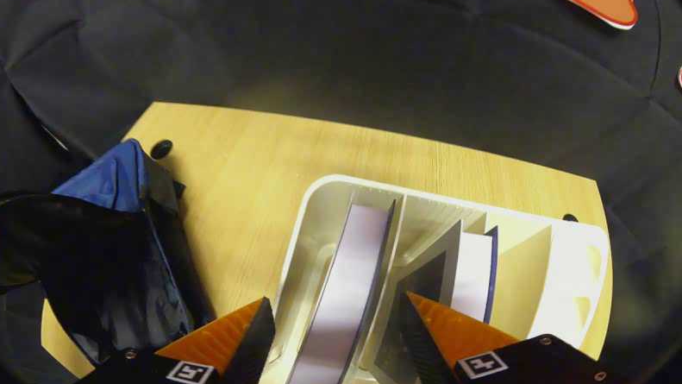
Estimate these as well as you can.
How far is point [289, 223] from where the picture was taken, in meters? 0.421 meters
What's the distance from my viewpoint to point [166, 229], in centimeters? 33.8 centimeters
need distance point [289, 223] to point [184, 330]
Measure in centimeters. 24.6 centimeters
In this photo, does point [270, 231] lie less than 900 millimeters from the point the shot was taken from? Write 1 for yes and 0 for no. 1
